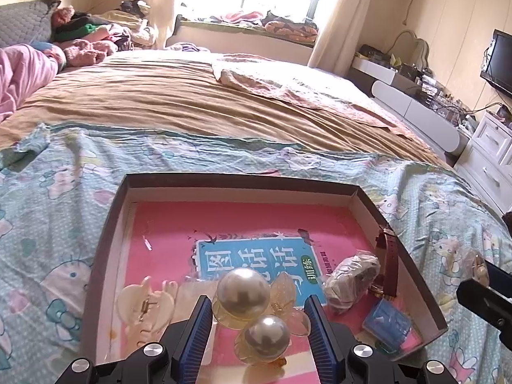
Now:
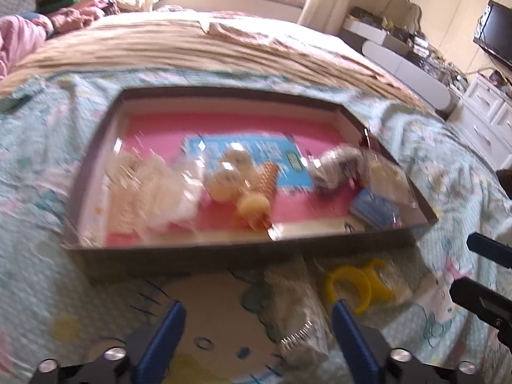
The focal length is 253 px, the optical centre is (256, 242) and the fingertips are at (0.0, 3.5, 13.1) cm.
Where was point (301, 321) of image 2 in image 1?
out of view
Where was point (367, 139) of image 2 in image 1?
[385, 239]
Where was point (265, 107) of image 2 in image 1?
[278, 194]
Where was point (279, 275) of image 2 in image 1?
out of view
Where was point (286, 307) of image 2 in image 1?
out of view
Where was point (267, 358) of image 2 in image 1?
out of view
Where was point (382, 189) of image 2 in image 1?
[397, 300]
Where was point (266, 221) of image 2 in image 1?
[279, 356]
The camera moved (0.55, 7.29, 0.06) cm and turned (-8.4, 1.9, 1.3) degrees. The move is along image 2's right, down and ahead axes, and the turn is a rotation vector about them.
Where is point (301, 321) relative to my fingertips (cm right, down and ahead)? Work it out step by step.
Same point in image 1: out of view, so can't triangulate
Depth: about 13.4 cm
Right of the camera: about 2.5 cm
Down from the camera: about 4.4 cm
Offset = (right, down, depth) - fingertips = (2.5, 4.4, 13.4) - (0.0, 3.5, 13.1) = (2.5, 0.9, 0.3) cm
Between the fingers? maybe
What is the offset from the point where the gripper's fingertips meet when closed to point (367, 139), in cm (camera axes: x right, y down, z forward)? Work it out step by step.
Same point in image 1: (385, 239)
Lens distortion: too large to triangulate
Depth: about 26.0 cm
Right of the camera: about 13.1 cm
Down from the camera: about -12.2 cm
Offset = (right, down, depth) - fingertips = (13.1, -12.2, 26.0) - (0.0, 3.5, 13.1) = (13.1, -15.7, 12.9) cm
Between the fingers? no
